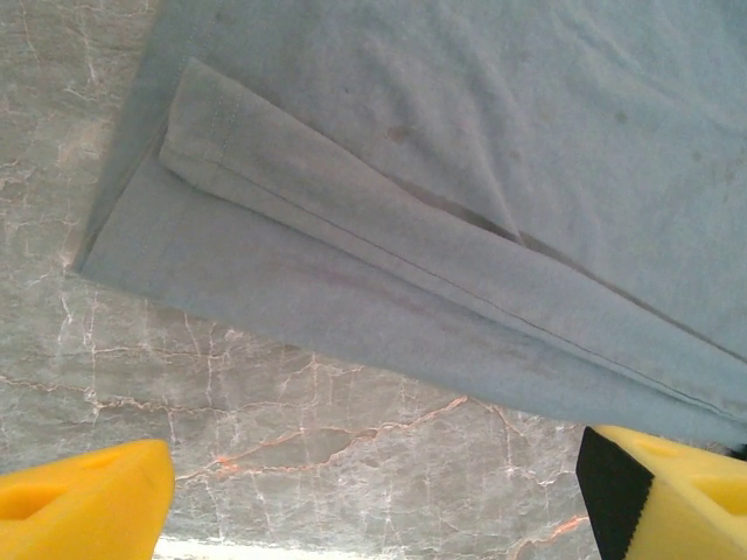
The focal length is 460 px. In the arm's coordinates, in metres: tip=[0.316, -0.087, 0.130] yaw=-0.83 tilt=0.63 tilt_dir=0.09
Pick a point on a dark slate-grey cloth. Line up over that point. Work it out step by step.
Dark slate-grey cloth: at (483, 198)
Where the gripper would land: (268, 369)
Error right in the picture: about 0.114 m
Error up in the picture: about 0.084 m
Picture right, in the arm's axes = (cos(yaw), sin(yaw)) = (cos(-0.83), sin(-0.83)) = (0.675, -0.738)
Picture up, in the arm's axes = (-sin(yaw), cos(yaw)) = (0.738, 0.675)
Move = error right * picture right + error up * picture up = 0.114 * (0.675, -0.738) + 0.084 * (0.738, 0.675) = (0.139, -0.027) m
Target = tip + move = (0.316, -0.087) + (0.139, -0.027) = (0.455, -0.114) m
Length of the move = sqrt(0.139^2 + (-0.027)^2) = 0.142 m
Lined up before moving (within 0.02 m)? 0.142 >= 0.02, so no
